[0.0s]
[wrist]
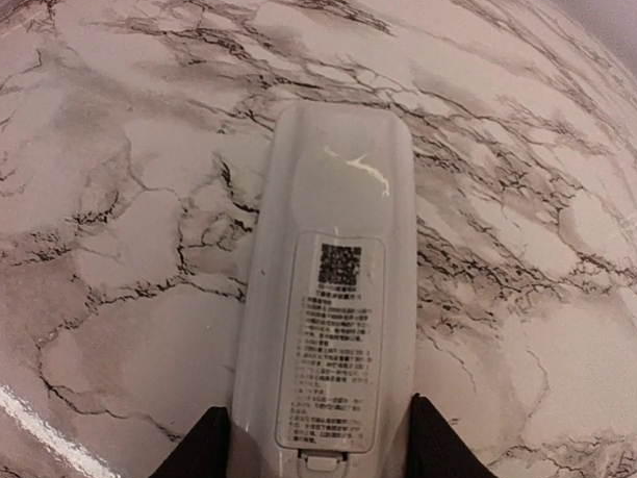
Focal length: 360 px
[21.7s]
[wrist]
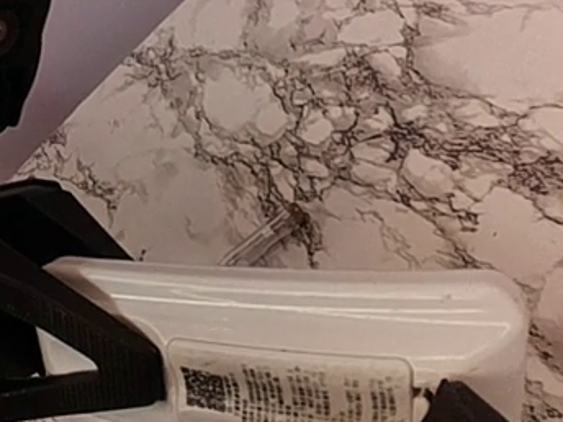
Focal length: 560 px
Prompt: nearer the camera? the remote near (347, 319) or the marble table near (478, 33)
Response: the remote

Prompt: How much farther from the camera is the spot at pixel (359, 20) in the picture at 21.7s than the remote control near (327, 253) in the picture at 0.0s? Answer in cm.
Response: 32.4 cm

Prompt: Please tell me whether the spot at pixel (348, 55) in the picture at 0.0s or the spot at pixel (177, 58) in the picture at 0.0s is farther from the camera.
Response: the spot at pixel (348, 55) in the picture at 0.0s

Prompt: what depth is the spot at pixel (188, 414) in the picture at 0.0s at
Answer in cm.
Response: 9.4 cm

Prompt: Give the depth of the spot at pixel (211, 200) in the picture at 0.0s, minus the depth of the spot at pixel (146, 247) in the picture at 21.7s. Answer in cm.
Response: -26.8 cm

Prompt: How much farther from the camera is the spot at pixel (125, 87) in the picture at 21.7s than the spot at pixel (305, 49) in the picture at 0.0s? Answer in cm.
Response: 37.2 cm

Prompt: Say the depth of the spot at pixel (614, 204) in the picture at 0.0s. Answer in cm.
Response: 18.7 cm

